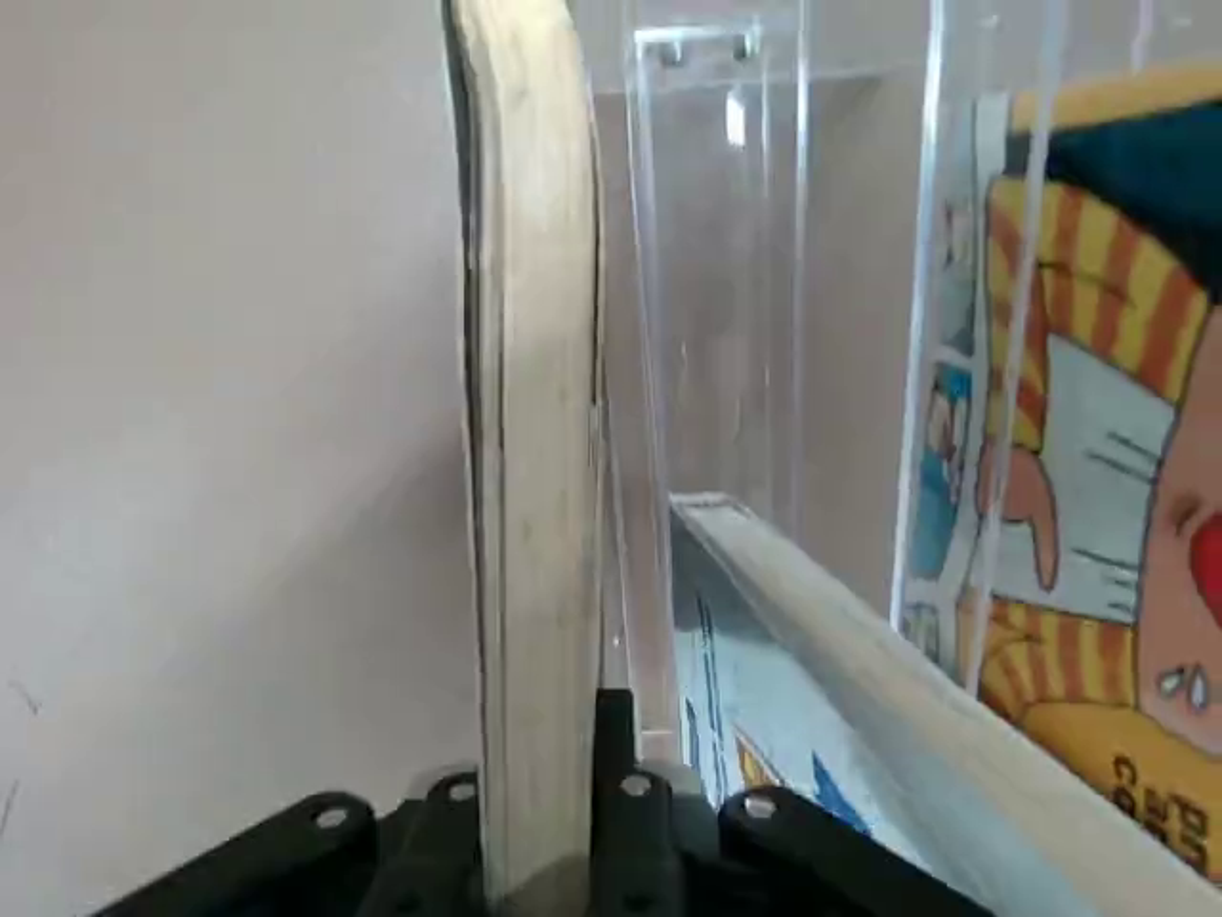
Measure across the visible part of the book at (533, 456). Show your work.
Physical span ≈ 1.4 cm
Opposite edges: (467, 460), (593, 454)
Span in pixels = √((593 − 467)² + (460 − 454)²) = 126 px
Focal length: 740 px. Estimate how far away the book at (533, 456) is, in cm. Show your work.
Distance from the camera = focal length × physical span ÷ span in pixels = 740 × 1.4 ÷ 126 = 8.2 cm
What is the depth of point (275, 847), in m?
0.098
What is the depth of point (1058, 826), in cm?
11.4
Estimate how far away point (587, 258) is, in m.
0.080
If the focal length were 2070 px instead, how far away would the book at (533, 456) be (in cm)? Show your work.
Distance from the camera = focal length × physical span ÷ span in pixels = 2070 × 1.4 ÷ 126 = 23.0 cm
